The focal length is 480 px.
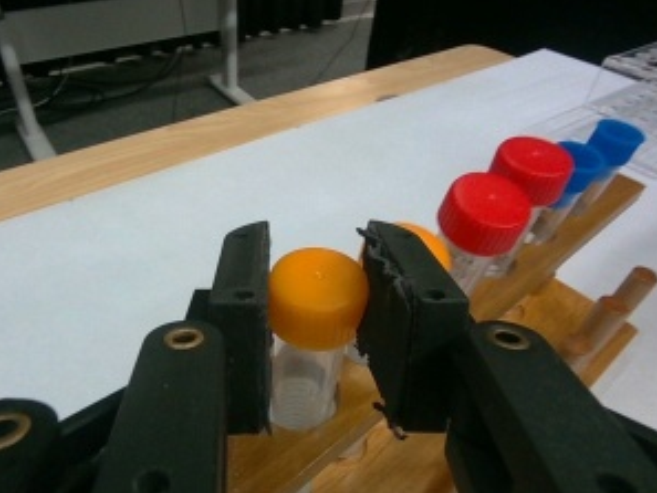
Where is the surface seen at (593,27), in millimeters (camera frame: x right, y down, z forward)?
(531, -443, 1036)

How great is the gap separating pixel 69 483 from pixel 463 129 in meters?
0.446

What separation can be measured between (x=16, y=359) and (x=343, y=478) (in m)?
0.163

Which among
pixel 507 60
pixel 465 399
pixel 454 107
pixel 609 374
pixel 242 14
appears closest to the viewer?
pixel 465 399

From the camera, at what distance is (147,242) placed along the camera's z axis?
0.950ft

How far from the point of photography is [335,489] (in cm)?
17.9

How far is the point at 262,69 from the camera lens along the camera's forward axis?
2.104 meters

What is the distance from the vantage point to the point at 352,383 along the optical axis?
0.426ft

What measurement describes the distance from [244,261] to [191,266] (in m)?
0.202

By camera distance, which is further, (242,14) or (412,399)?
(242,14)

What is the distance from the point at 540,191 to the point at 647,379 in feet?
0.573

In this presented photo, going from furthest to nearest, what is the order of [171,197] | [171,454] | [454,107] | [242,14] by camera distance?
1. [242,14]
2. [454,107]
3. [171,197]
4. [171,454]

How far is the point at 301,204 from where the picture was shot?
338 mm

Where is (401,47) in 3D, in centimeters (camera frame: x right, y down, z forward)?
(22.4, -62.8, 154.7)

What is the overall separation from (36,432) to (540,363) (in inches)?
2.58

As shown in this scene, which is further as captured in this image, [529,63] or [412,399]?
[529,63]

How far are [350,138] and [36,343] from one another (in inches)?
11.47

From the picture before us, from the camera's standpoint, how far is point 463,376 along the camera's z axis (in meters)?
0.074

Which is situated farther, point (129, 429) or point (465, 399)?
point (465, 399)

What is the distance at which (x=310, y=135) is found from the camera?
41.3 centimetres

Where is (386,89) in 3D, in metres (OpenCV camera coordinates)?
(0.063, -0.178, 0.553)

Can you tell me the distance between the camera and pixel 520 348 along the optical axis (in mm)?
72

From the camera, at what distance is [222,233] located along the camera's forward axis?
1.000ft
